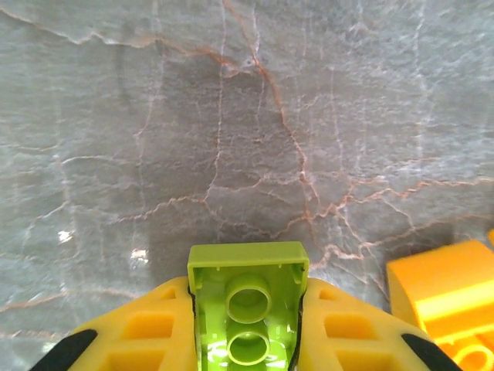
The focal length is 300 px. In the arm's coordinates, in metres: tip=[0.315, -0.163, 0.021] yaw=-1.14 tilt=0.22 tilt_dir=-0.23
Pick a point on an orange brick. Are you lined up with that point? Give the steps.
Orange brick: pixel (448, 294)
Where the gripper would land: (247, 298)
Error right in the image ≈ 0.059 m
Error up in the image ≈ 0.003 m
Image right, in the arm's axes = (cos(yaw), sin(yaw)) = (cos(-1.14), sin(-1.14)) = (0.418, -0.909)
Image up, in the arm's axes = (-sin(yaw), cos(yaw)) = (0.909, 0.418)
Move = error right · image right + error up · image up = 0.059 · (0.418, -0.909) + 0.003 · (0.909, 0.418) = (0.027, -0.052) m
New position = tip + move = (0.315, -0.163) + (0.027, -0.052) = (0.342, -0.215) m
Length of the move = √(0.027² + (-0.052)²) = 0.059 m
Lined up (within 0.02 m)? 0.059 ≥ 0.02, so no
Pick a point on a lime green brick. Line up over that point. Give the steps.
Lime green brick: pixel (247, 297)
Where the gripper would land: (247, 298)
Error right in the image ≈ -0.001 m
Error up in the image ≈ 0.007 m
Image right, in the arm's axes = (cos(yaw), sin(yaw)) = (cos(-1.14), sin(-1.14)) = (0.418, -0.909)
Image up, in the arm's axes = (-sin(yaw), cos(yaw)) = (0.909, 0.418)
Move = error right · image right + error up · image up = -0.001 · (0.418, -0.909) + 0.007 · (0.909, 0.418) = (0.006, 0.004) m
New position = tip + move = (0.315, -0.163) + (0.006, 0.004) = (0.321, -0.159) m
Length of the move = √(0.006² + 0.004²) = 0.007 m
Lined up before the move (within 0.02 m)? 0.007 < 0.02, so yes
